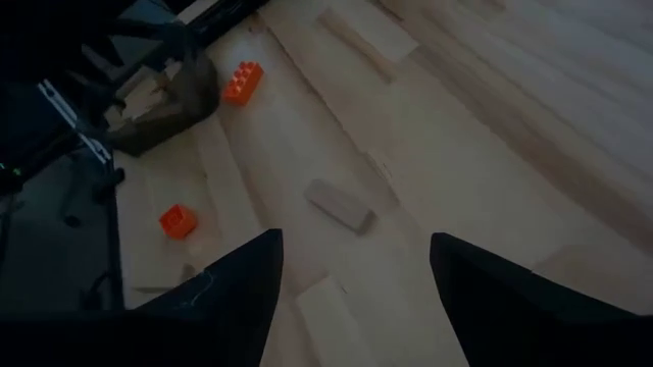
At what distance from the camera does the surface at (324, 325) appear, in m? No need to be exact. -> Approximately 0.29 m.
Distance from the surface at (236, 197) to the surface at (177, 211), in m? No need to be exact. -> Estimated: 0.07 m.
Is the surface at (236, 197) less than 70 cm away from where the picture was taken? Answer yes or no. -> Yes.
